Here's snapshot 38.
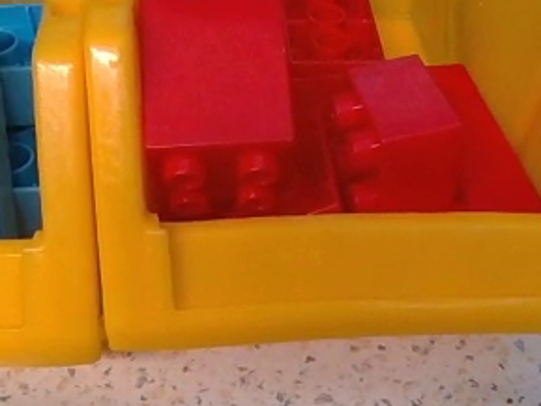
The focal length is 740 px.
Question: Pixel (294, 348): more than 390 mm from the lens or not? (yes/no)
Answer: no

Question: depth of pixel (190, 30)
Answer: 164 mm

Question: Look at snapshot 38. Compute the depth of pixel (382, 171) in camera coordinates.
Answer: 173 mm

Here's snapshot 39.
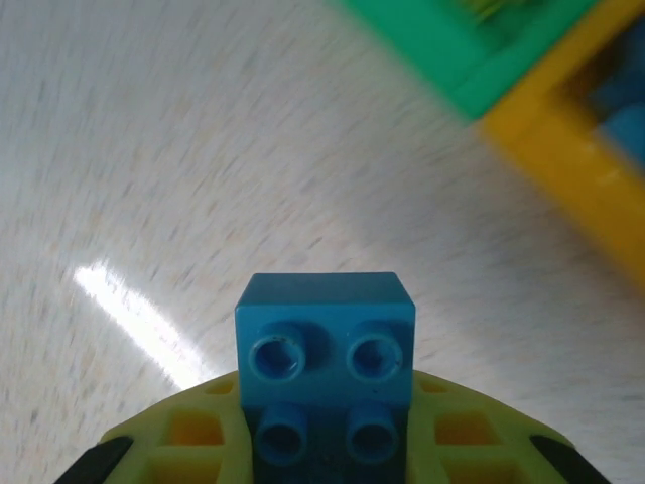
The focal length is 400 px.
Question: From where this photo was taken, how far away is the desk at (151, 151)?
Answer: 208 mm

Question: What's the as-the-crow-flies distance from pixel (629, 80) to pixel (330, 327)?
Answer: 184 mm

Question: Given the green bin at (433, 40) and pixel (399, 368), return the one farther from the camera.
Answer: the green bin at (433, 40)

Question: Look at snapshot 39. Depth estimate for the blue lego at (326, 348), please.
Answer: 69 mm

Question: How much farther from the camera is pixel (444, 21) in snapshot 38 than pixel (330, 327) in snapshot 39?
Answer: 190 mm

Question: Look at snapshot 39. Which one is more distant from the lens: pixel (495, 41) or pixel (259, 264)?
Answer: pixel (259, 264)

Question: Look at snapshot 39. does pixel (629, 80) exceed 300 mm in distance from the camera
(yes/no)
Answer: no

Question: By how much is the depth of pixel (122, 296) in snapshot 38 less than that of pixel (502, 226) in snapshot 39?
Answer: 41 mm

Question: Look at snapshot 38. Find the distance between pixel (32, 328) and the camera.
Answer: 158 mm

